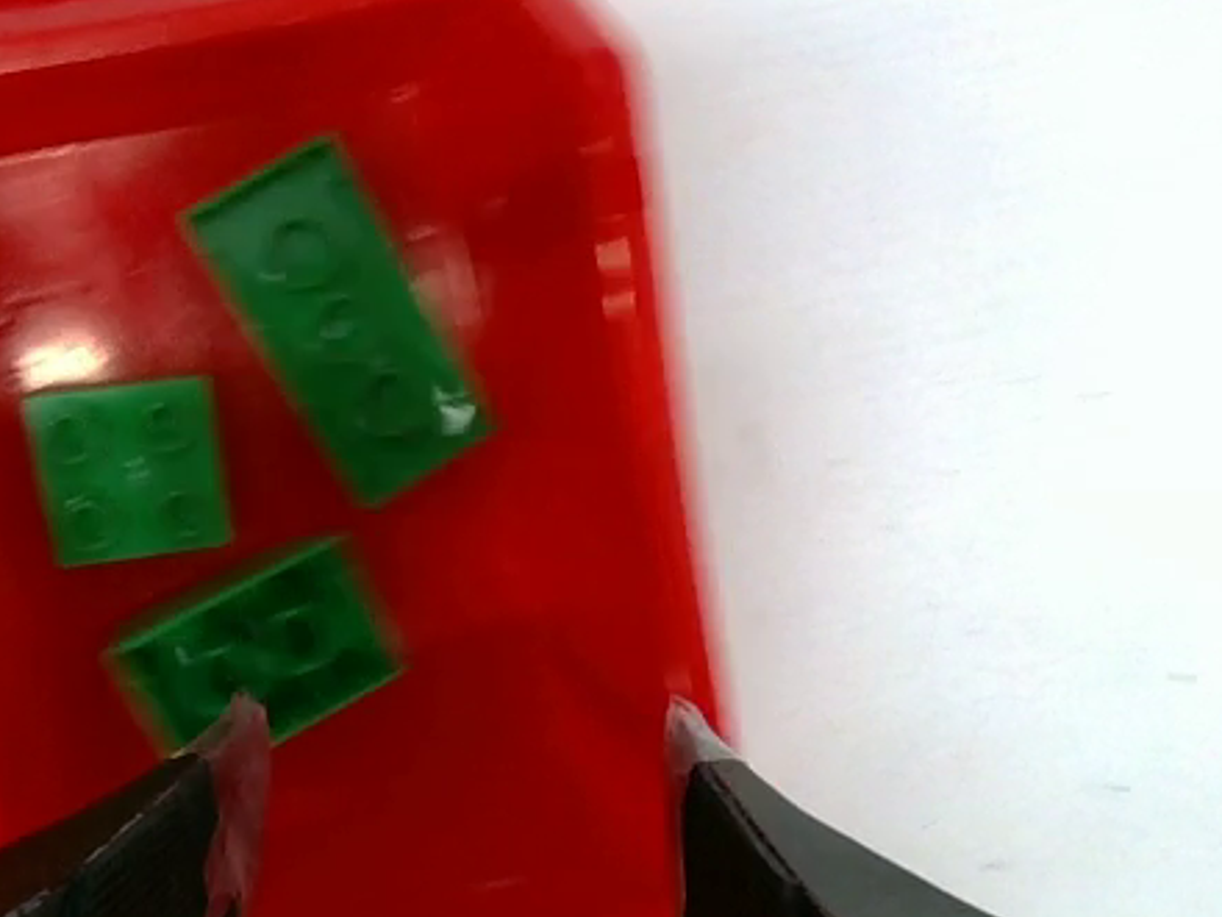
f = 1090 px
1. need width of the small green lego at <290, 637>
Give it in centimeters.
I'd estimate 3.2 cm.
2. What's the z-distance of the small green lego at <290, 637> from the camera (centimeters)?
I'd say 21.3 cm.
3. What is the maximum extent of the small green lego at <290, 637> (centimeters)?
Estimated 4.7 cm.
